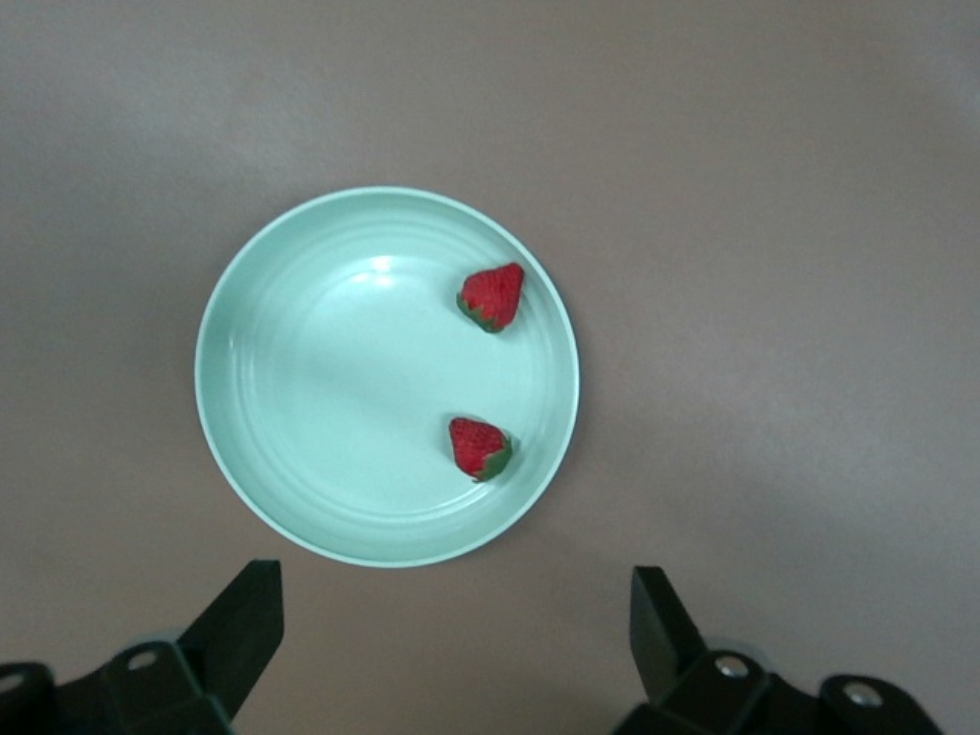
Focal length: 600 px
(1) Is the plate near column 339, row 363 most distant from the right or left edge of the photo?
Solution: right
(2) In an upside-down mirrored copy of this picture, flipped only top to bottom, which half holds the part of the plate near column 339, row 363: left or right?
Solution: left
